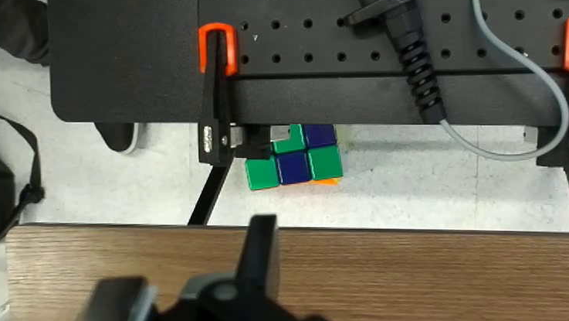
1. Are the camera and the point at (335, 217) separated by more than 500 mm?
Yes.
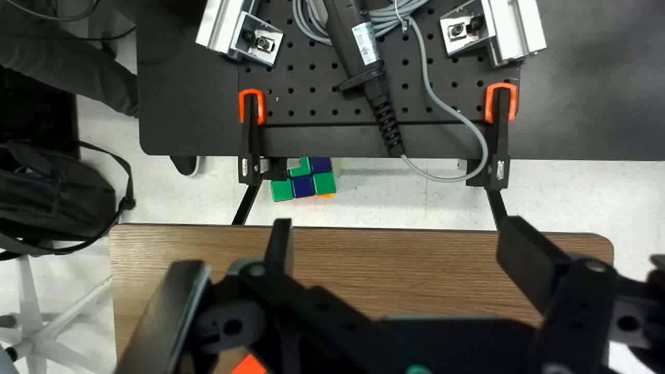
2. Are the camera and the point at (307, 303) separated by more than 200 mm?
No.
